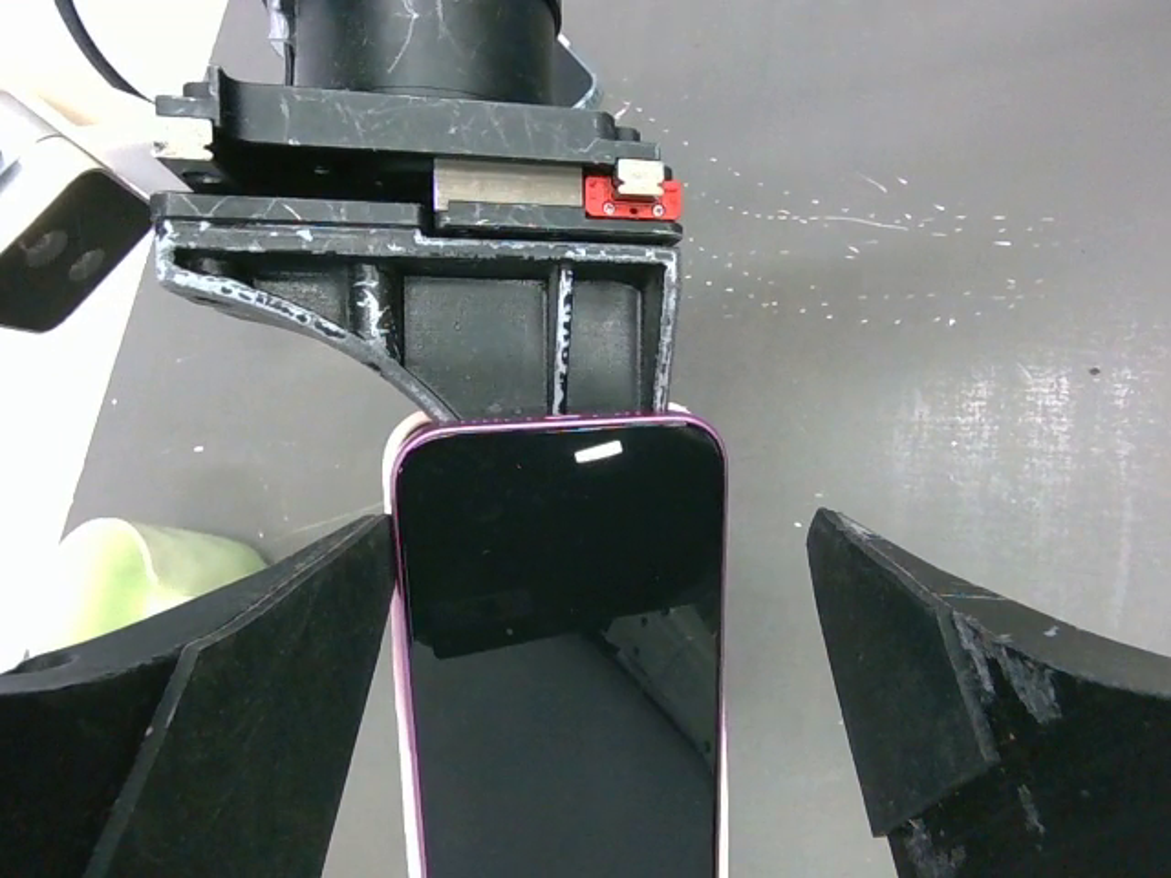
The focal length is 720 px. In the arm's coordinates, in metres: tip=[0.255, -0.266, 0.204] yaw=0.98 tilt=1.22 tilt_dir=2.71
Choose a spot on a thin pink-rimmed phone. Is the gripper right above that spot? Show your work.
Thin pink-rimmed phone: pixel (558, 602)
Where the gripper would land: (599, 532)
Error right in the image ≈ -0.010 m
Error up in the image ≈ -0.014 m
Image right, in the arm's axes = (cos(yaw), sin(yaw)) = (cos(0.98), sin(0.98)) = (0.557, 0.830)
Image up, in the arm's axes = (-sin(yaw), cos(yaw)) = (-0.830, 0.557)
Move = error right * image right + error up * image up = -0.010 * (0.557, 0.830) + (-0.014) * (-0.830, 0.557) = (0.006, -0.016) m
Goal = tip + move = (0.255, -0.266) + (0.006, -0.016) = (0.261, -0.282) m
Distance to move = sqrt(0.006^2 + (-0.016)^2) = 0.017 m
Lined up (within 0.02 m)? 0.017 < 0.02, so yes
